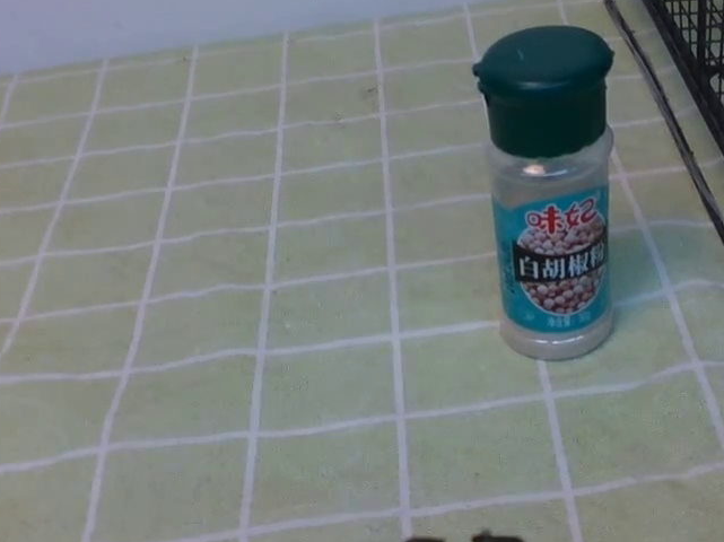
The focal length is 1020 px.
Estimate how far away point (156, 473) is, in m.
0.32
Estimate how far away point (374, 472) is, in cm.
31.2
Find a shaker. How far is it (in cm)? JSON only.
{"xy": [551, 193], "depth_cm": 29.8}
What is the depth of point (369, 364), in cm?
34.9
